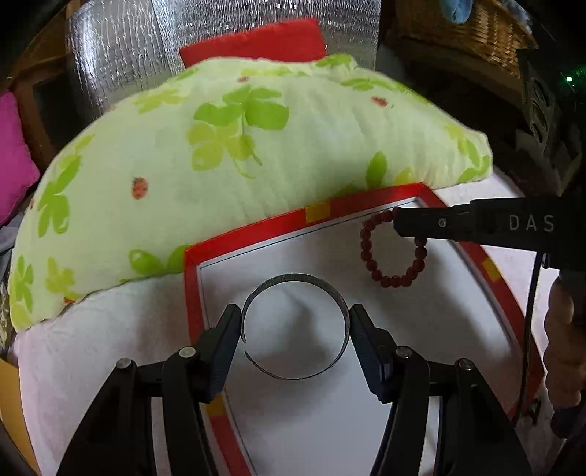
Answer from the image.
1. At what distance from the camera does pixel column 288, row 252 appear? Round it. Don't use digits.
twenty centimetres
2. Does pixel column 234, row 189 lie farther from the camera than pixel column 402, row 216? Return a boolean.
true
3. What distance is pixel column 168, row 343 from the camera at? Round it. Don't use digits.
sixteen centimetres
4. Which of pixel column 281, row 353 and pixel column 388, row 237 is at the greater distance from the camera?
pixel column 388, row 237
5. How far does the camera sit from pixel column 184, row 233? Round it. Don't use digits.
eighteen centimetres
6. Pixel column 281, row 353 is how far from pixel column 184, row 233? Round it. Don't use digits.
twelve centimetres
